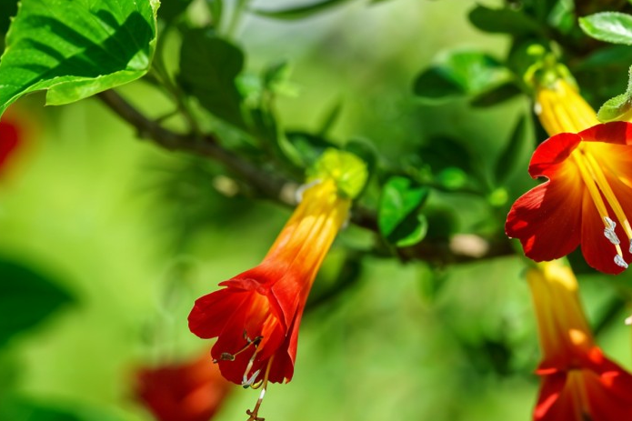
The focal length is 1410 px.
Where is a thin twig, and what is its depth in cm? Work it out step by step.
Location: (288, 188)
Edges: (99, 96), (515, 254)
Size in pixels = √((515 - 99)² + (254 - 96)²) = 445 px
Actual size ≈ 8.5 cm
Depth = focal length · actual size / size in pixels = 1410 · 8.5 / 445 = 26.9 cm
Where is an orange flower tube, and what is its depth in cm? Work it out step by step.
Location: (277, 284)
Edges: (225, 377), (350, 155)
Size in pixels = √((350 - 225)² + (377 - 155)²) = 255 px
Actual size ≈ 4.2 cm
Depth = focal length · actual size / size in pixels = 1410 · 4.2 / 255 = 23.2 cm
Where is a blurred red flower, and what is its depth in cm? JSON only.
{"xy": [577, 377], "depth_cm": 25.2}
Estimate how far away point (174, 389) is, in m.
0.416
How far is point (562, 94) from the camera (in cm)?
24.5
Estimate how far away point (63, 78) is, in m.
0.210
